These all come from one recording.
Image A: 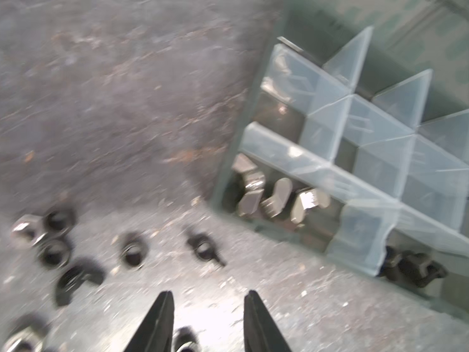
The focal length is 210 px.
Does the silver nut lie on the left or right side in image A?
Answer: Left
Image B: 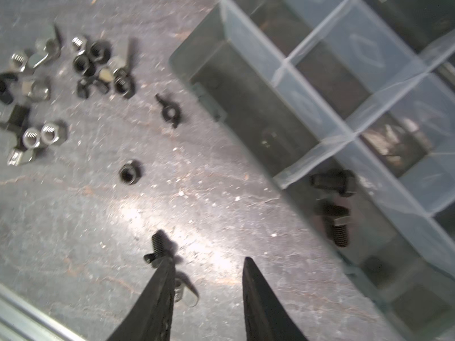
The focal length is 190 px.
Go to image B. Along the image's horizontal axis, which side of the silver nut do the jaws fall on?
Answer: Right
